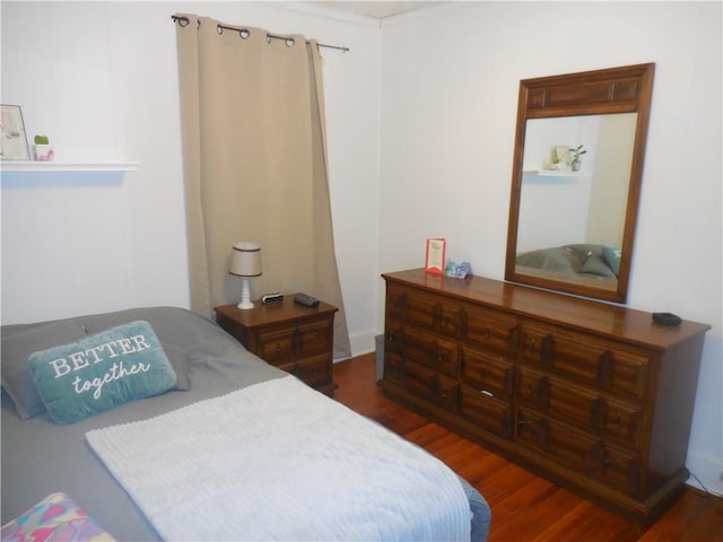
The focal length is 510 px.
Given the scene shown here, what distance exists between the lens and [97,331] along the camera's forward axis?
2428 millimetres

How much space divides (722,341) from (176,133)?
116 inches

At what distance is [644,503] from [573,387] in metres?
0.53

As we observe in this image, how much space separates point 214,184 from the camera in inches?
120

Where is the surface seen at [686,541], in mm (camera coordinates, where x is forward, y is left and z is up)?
(2104, -1328, -1106)

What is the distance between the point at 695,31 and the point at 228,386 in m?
2.53

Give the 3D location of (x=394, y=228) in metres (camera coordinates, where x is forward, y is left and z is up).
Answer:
(3.87, -0.25, 0.32)

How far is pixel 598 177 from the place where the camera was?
2.57m

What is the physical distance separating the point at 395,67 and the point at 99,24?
1.91 meters

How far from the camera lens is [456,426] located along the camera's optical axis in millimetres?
2893

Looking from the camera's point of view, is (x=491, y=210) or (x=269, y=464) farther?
(x=491, y=210)

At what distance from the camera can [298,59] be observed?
10.8 ft

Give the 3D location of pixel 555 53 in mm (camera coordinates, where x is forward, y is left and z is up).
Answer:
(2723, -1025, 1151)

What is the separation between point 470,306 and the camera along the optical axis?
8.94 feet

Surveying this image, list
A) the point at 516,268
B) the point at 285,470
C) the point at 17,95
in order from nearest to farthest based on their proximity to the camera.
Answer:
the point at 285,470 → the point at 17,95 → the point at 516,268

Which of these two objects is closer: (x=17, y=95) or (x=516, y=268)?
(x=17, y=95)

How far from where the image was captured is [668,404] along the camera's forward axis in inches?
85.2

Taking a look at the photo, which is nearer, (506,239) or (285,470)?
(285,470)

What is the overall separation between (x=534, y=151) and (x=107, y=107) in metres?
2.29

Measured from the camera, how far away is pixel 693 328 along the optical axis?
2242mm

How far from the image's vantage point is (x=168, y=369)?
216 centimetres

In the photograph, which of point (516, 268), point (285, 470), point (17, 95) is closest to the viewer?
point (285, 470)

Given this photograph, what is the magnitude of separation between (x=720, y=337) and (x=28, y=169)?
3.20 m
